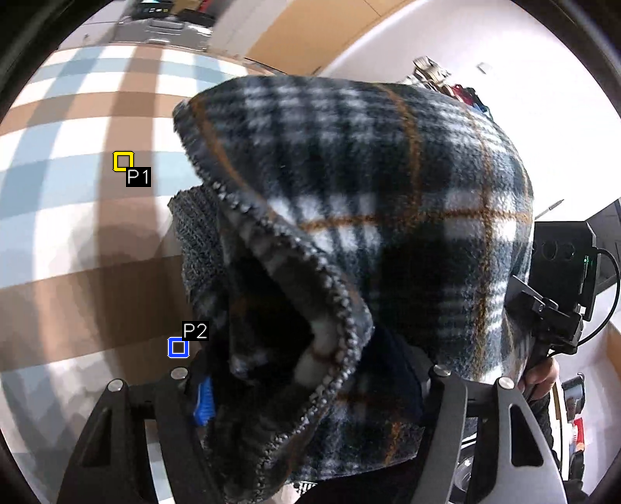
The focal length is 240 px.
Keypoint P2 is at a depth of 172 millimetres.
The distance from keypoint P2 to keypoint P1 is 199 millimetres.
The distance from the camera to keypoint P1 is 179 millimetres.
